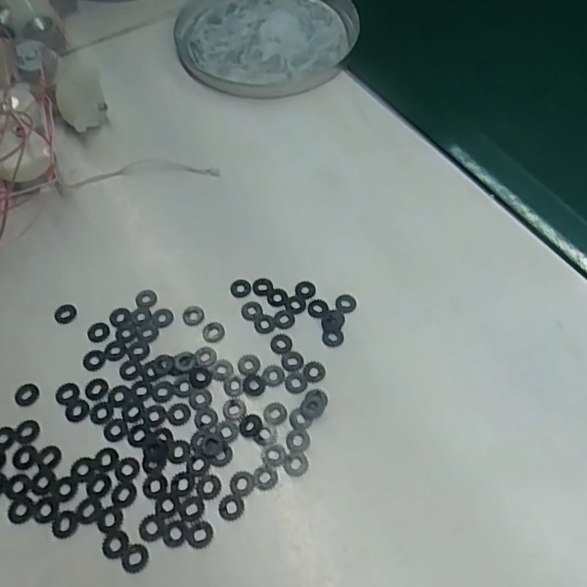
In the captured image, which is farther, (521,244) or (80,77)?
(80,77)

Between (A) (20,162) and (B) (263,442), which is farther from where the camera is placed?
(A) (20,162)

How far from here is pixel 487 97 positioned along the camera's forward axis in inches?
21.41

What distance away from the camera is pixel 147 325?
0.929ft

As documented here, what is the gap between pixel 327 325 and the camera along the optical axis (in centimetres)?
27.8

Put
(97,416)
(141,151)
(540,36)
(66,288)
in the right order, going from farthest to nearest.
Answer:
(540,36), (141,151), (66,288), (97,416)

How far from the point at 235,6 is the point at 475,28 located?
227 mm

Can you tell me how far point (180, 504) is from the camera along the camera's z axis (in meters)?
0.240

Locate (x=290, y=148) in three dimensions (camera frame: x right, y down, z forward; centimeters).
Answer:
(-0.2, -9.0, 33.9)

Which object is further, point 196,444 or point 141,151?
point 141,151

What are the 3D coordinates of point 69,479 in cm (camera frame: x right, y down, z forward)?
(-9.7, 8.0, 24.5)

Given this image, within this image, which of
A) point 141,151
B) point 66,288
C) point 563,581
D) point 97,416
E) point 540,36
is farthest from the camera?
point 540,36

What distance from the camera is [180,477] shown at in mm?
245

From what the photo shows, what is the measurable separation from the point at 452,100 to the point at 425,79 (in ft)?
0.157

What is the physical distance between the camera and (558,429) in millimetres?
253

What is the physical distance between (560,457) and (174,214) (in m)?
0.231

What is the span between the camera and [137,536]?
9.19 inches

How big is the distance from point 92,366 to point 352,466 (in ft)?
0.434

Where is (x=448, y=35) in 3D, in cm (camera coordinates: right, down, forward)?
(13.9, -23.1, 48.6)

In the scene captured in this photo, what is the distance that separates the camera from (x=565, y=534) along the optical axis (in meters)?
0.232

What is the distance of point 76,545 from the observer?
23.2cm

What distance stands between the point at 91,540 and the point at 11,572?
0.031m

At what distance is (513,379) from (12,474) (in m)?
0.231
